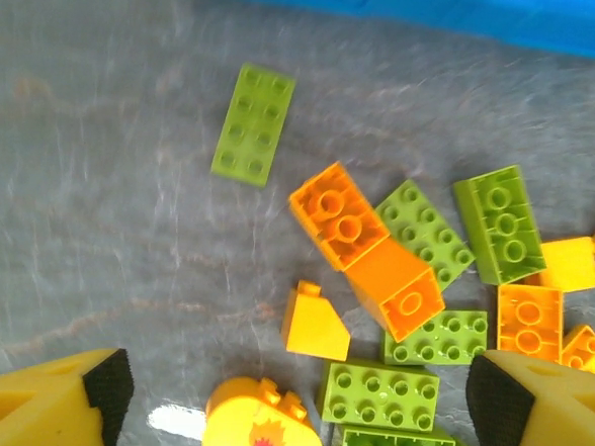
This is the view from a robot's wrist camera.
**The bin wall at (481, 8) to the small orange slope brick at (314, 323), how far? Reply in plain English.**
In the real scene, the bin wall at (481, 8) and the small orange slope brick at (314, 323) are separated by 18.3 centimetres, point to point.

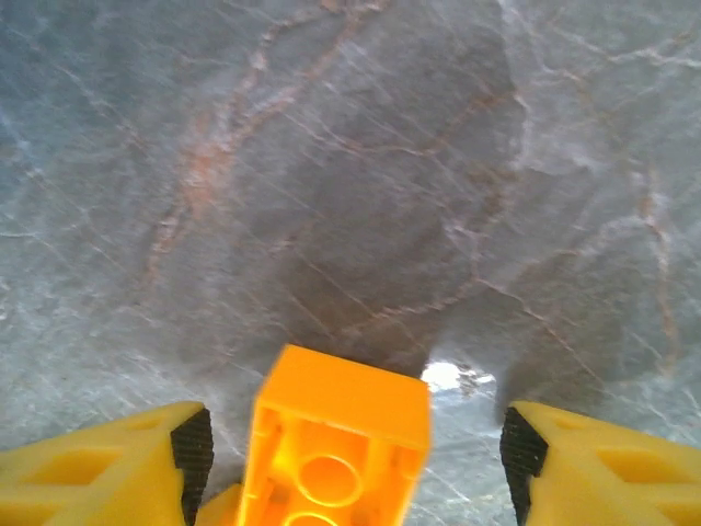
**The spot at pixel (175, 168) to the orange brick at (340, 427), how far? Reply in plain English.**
In the real scene, the spot at pixel (175, 168) and the orange brick at (340, 427) are separated by 6.1 centimetres, point to point.

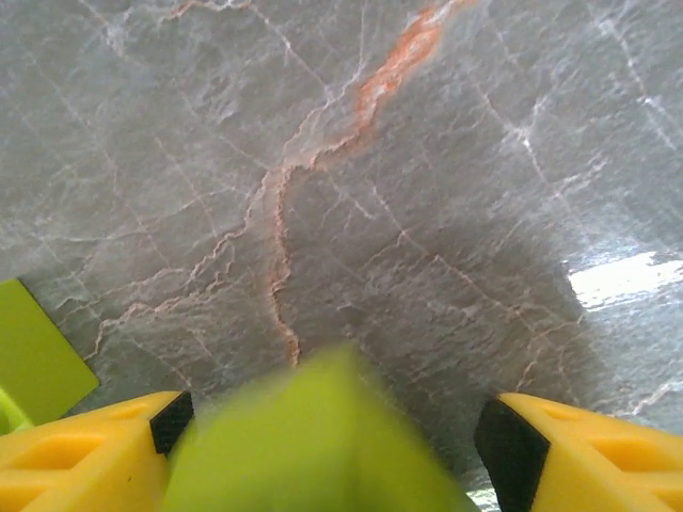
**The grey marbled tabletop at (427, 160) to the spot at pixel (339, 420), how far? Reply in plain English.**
In the real scene, the grey marbled tabletop at (427, 160) and the spot at pixel (339, 420) are separated by 5.5 centimetres, point to point.

